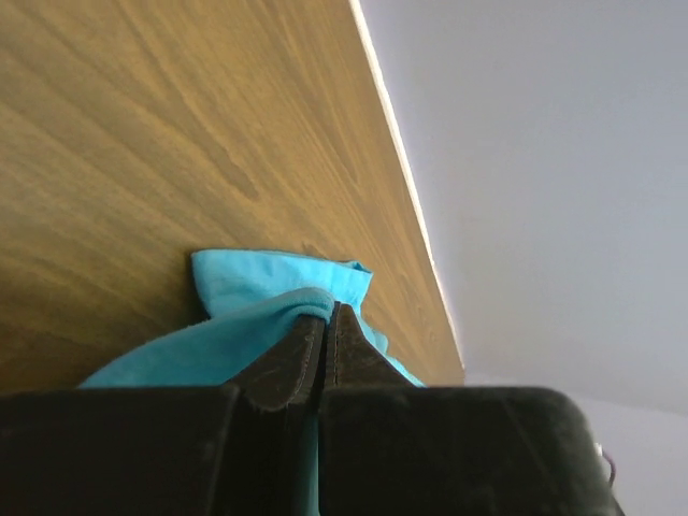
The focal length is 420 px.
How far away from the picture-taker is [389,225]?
0.37 metres

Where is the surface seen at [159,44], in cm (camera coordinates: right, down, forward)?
(-6.2, -7.3, 13.8)

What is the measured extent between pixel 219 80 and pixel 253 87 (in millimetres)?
21

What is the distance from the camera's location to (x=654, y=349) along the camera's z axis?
2.102ft

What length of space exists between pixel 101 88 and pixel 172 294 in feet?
0.23

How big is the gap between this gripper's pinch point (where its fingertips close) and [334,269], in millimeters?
113

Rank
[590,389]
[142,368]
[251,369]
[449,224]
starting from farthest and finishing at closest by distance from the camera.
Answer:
[590,389]
[449,224]
[142,368]
[251,369]

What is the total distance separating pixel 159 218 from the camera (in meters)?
0.15

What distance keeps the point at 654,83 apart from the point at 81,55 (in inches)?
12.88

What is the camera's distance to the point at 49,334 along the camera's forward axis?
0.12m

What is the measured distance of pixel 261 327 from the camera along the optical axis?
0.468 ft

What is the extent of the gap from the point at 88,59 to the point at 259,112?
8.0 cm

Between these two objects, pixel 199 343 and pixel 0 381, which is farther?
pixel 199 343

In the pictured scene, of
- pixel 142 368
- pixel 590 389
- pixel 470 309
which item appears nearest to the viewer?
pixel 142 368

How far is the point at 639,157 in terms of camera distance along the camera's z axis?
331 millimetres

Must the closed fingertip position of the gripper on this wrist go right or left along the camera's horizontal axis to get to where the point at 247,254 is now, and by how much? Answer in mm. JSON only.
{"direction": "left", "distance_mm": 38}

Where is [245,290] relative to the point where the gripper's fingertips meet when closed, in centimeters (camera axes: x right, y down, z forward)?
(-3.8, -0.5, 3.3)

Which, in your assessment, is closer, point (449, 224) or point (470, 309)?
point (449, 224)

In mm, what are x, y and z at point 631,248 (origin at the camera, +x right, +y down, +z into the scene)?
(299, -16, 437)

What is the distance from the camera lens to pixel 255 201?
0.637 feet

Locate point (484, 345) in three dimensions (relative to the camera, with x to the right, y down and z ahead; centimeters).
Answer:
(27.7, 16.4, 84.7)

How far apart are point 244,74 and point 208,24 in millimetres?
25

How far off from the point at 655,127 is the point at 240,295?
1.047ft

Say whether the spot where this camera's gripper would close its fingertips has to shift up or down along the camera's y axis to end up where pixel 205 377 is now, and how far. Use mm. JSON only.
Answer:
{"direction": "down", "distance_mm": 23}

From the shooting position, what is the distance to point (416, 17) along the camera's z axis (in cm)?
28.1

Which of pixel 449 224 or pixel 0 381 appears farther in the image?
pixel 449 224

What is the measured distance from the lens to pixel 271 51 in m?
0.19
